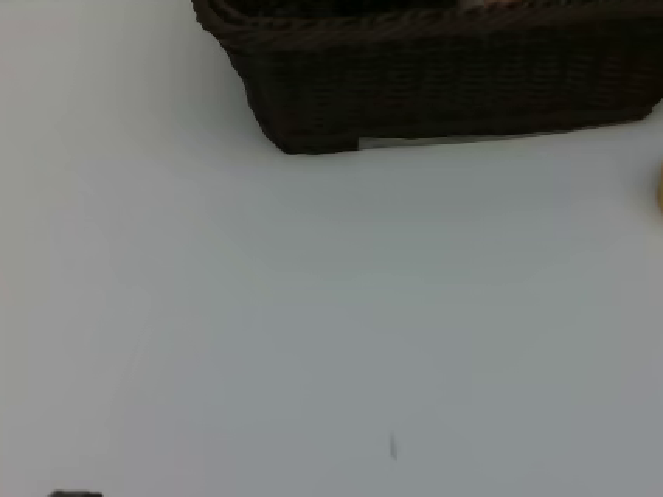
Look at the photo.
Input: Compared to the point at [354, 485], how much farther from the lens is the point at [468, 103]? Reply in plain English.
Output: The point at [468, 103] is farther by 4.7 inches.
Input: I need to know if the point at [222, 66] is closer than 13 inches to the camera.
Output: No
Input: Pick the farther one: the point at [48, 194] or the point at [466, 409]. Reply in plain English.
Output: The point at [48, 194] sits farther back.
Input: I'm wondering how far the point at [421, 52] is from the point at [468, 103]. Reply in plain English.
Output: The distance is about 2.1 inches.
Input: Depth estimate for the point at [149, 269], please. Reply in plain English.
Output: About 19.4 inches from the camera.
